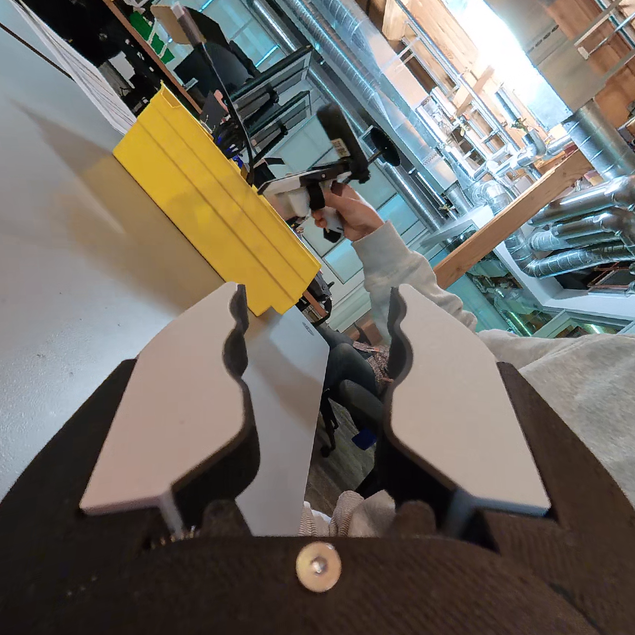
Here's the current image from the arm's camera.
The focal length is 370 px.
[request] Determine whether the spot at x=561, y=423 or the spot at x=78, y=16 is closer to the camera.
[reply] spot at x=561, y=423
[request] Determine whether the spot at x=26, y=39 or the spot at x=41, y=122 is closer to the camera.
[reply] spot at x=41, y=122
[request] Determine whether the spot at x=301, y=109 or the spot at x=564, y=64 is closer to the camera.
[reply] spot at x=301, y=109
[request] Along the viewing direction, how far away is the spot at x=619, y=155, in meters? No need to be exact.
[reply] 2.4
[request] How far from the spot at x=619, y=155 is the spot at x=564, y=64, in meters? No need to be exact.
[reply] 0.7
